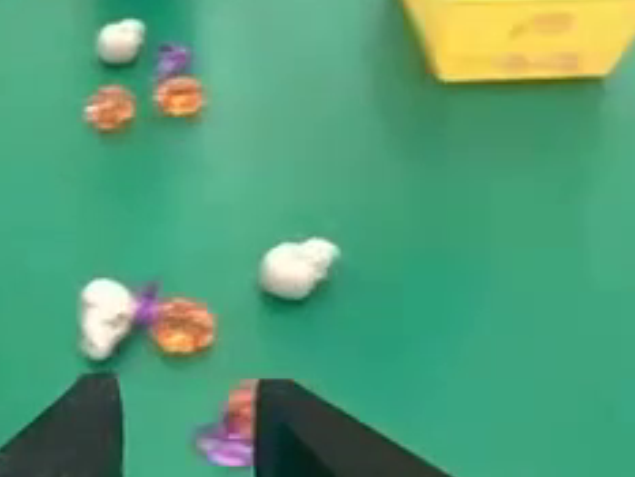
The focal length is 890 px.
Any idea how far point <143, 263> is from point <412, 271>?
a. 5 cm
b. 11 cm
b
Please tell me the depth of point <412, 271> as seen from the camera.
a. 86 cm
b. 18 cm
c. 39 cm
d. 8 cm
c
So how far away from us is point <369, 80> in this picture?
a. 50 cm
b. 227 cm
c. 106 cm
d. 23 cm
a
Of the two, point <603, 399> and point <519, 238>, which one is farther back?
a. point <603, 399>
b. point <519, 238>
b
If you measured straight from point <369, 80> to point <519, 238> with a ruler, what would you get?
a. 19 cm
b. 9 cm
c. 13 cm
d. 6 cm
c
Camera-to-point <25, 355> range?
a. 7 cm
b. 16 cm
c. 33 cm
c
